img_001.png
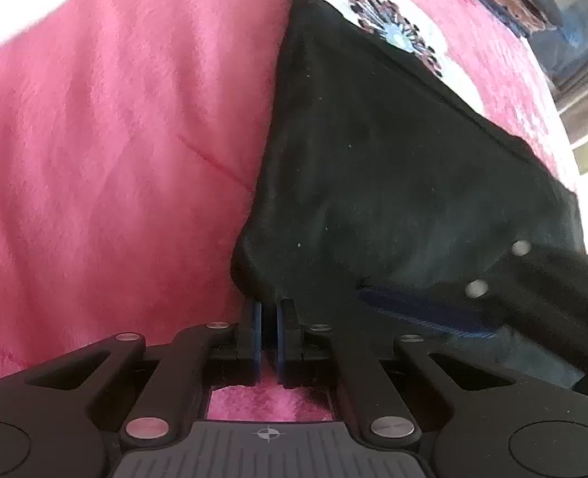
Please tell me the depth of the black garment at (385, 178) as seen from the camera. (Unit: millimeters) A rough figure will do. 257 millimeters.
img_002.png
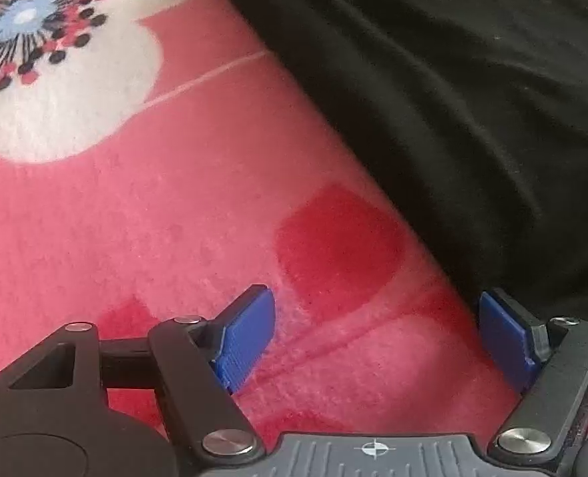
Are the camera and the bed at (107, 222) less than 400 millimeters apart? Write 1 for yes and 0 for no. 1
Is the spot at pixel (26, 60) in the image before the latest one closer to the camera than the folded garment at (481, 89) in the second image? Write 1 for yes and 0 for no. 1
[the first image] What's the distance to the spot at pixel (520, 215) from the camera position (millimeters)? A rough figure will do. 360 millimeters.
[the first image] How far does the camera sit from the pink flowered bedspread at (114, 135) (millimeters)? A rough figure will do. 170 millimeters.
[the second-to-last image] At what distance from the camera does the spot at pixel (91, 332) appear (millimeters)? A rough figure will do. 143 millimeters.
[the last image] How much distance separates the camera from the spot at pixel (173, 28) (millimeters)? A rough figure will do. 240 millimeters.
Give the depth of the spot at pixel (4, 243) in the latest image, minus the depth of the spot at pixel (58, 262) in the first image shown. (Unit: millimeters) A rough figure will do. 39 millimeters.
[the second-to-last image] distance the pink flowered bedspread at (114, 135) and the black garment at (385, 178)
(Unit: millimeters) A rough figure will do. 163 millimeters.
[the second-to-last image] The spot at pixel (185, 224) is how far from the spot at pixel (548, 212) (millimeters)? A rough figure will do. 402 millimeters.
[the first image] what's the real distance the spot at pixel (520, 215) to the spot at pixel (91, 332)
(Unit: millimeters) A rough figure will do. 371 millimeters.
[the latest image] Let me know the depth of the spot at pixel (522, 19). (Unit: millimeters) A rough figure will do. 215 millimeters.
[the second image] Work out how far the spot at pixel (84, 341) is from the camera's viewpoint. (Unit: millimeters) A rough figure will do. 94 millimeters.
